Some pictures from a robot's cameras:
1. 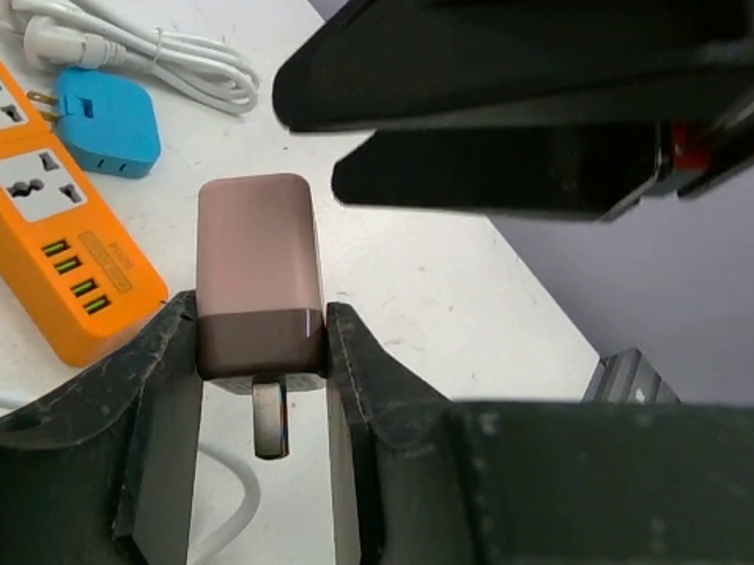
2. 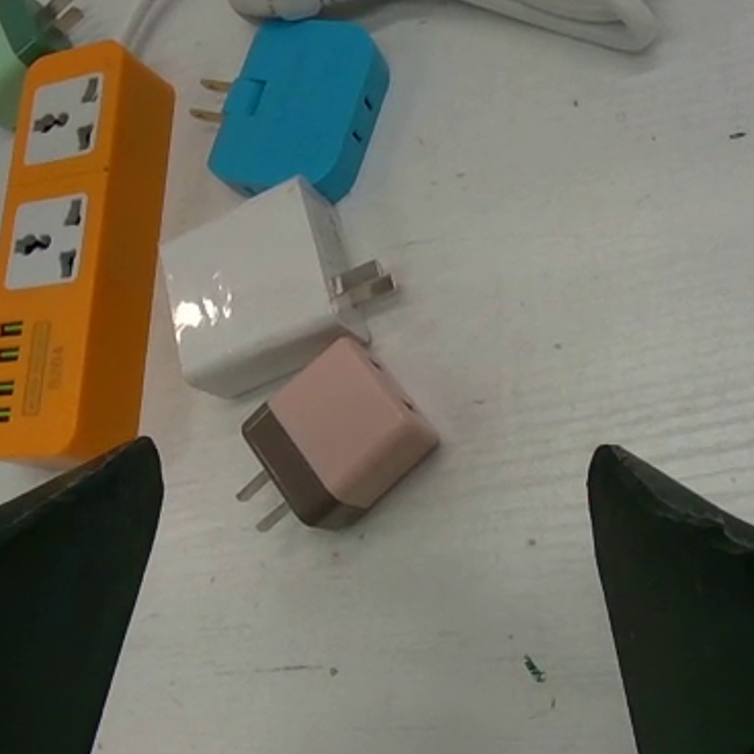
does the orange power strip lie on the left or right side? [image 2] left
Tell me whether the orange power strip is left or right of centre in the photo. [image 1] left
